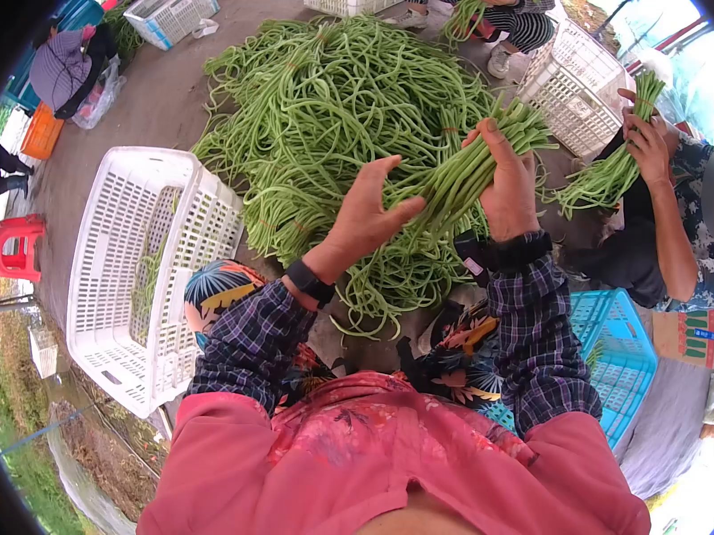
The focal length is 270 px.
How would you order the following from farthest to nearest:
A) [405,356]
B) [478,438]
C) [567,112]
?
1. [567,112]
2. [405,356]
3. [478,438]

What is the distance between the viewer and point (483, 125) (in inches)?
8.90

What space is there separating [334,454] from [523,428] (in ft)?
0.661

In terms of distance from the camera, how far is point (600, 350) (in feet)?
2.304

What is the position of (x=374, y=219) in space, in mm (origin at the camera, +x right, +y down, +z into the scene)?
(18, -52, 291)

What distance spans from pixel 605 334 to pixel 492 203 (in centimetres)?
87.4

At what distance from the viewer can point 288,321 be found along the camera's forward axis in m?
0.284

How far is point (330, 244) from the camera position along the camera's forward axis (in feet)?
0.976

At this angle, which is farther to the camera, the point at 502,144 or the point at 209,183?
the point at 209,183

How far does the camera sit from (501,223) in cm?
26.3

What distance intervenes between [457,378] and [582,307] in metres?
0.502

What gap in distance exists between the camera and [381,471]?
7.42 inches

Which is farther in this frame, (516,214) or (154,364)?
(154,364)

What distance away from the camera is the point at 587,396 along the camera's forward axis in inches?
7.33

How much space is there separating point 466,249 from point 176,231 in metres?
0.520

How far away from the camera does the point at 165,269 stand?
0.454 metres

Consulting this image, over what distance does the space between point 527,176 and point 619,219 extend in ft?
3.966

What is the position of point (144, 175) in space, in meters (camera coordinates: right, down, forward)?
(-0.709, -0.311, 0.663)

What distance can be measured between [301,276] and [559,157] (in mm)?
1154

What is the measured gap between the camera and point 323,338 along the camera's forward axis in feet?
2.448

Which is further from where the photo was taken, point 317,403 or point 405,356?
point 405,356

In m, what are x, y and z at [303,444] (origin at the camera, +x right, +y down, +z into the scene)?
(-0.051, 0.156, 0.204)

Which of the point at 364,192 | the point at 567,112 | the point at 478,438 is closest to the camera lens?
the point at 478,438
